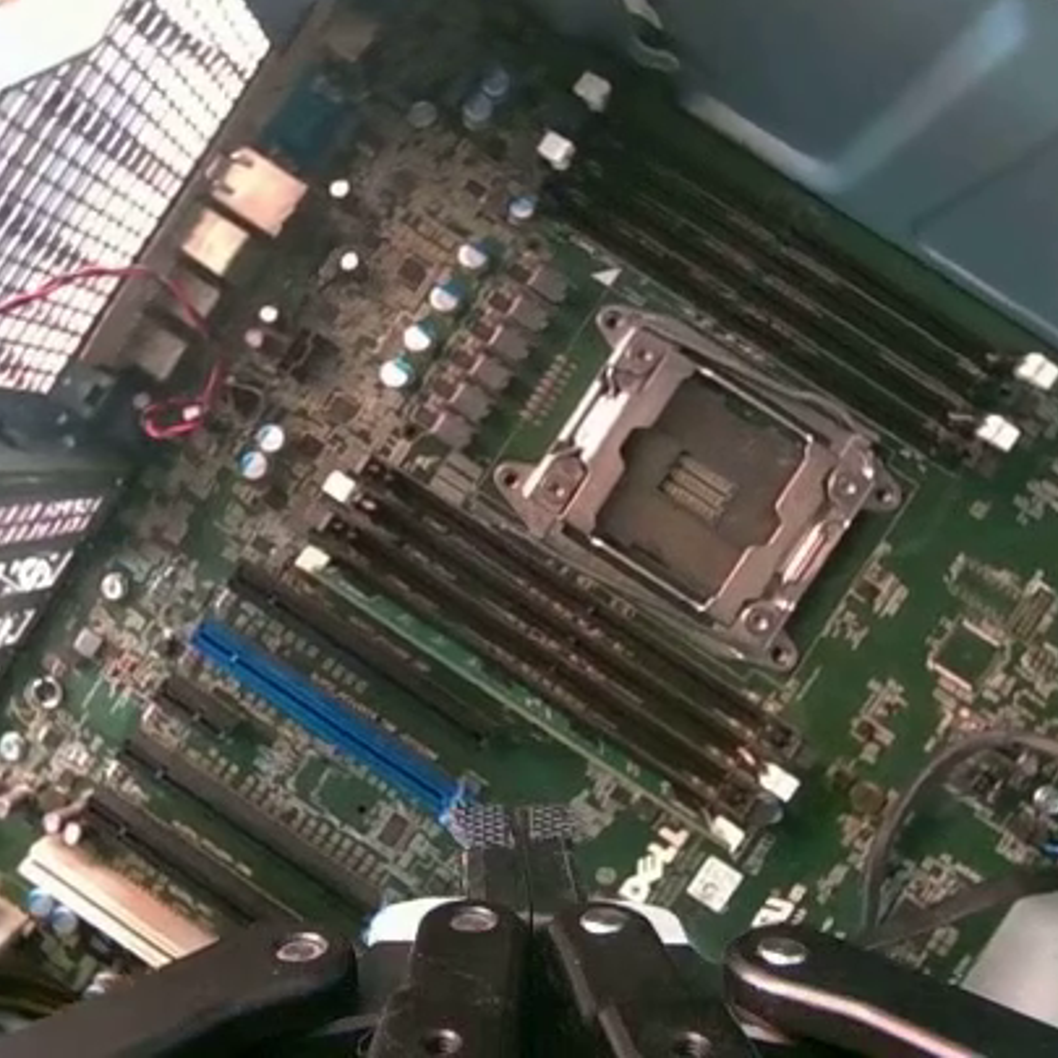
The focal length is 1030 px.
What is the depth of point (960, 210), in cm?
26.3
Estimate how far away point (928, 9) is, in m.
0.20
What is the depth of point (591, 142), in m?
0.30
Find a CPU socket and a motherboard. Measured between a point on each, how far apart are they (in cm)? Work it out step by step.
CPU socket: pixel (706, 476), depth ≈ 30.3 cm
Motherboard: pixel (612, 497), depth ≈ 30.4 cm
Offset in the image plane ≈ 2.8 cm
Depth offset = 30.4 - 30.3 = 0.1 cm
Straight-line distance = √(offset in the image plane² + depth offset²) = √(2.8² + 0.1²) = 2.8 cm
